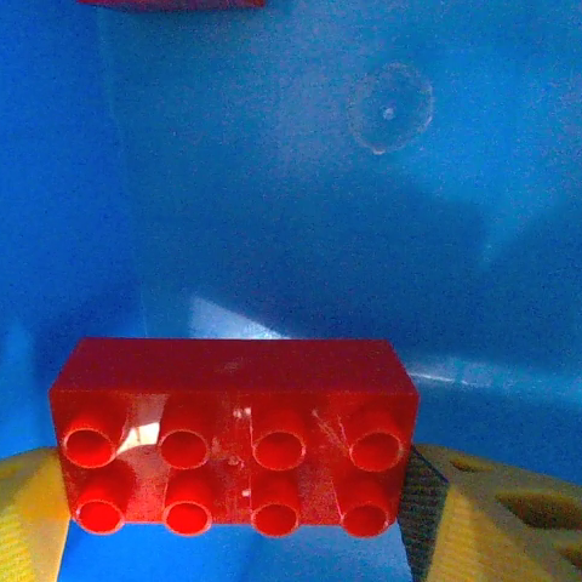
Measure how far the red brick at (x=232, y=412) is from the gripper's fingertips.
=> 0.017 meters.
